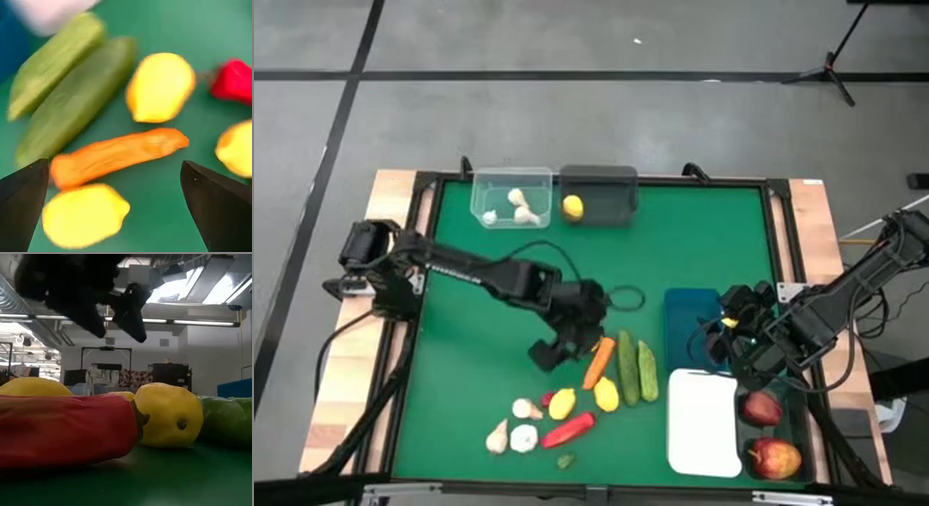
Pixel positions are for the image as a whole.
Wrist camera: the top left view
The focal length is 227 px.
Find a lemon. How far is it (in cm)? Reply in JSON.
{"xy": [84, 213], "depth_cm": 16.3}
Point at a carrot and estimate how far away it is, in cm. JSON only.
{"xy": [115, 157], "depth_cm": 17.9}
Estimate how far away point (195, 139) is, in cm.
20.4
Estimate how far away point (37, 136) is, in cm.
19.6
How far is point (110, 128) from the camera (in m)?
0.216
